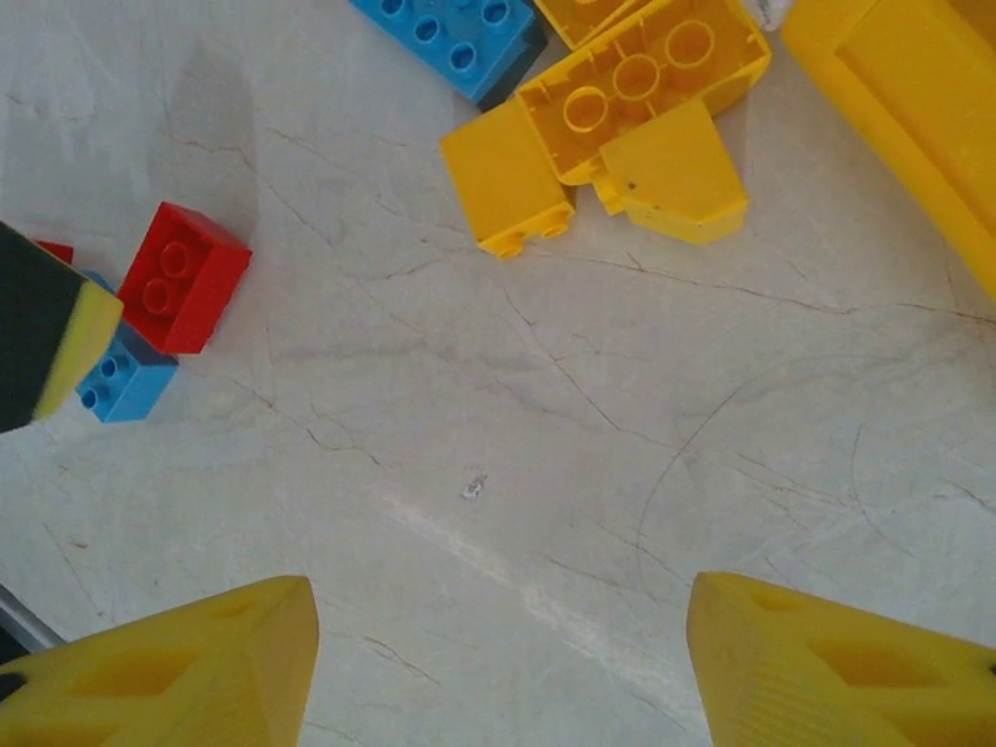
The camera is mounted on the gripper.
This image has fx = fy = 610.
| shift to point the gripper at the blue lego seen at (483, 45) | 0.5 centimetres to the left / 8.1 centimetres up |
| depth reading for the blue lego seen at (483, 45) | 18.8 centimetres |
